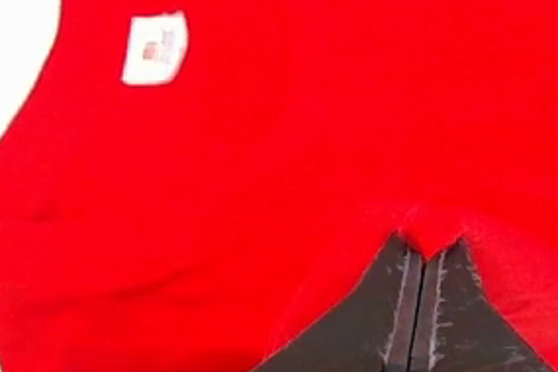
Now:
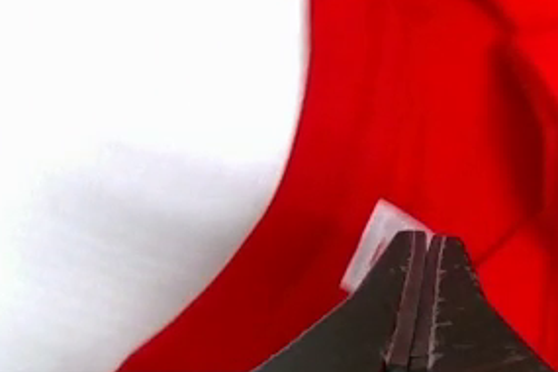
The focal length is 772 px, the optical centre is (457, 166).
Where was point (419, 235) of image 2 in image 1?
on the gripper
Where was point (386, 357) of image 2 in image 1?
on the gripper
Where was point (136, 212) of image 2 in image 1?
out of view
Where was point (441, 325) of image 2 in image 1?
on the gripper
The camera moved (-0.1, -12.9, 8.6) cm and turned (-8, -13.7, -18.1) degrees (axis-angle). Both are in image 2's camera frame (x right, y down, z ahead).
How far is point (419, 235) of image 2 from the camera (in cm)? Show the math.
Match in image 1: it moves with the camera, so can't triangulate
Depth ≈ 14.3 cm
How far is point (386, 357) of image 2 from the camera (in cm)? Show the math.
Match in image 1: it moves with the camera, so can't triangulate
Depth ≈ 8.7 cm
